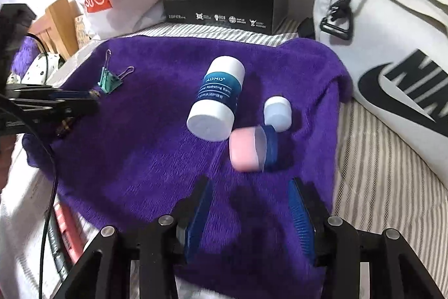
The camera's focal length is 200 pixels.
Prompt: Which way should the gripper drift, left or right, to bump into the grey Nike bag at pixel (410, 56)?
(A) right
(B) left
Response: (A)

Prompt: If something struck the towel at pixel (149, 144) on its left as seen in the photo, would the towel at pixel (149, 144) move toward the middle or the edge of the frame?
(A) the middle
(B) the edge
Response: (A)

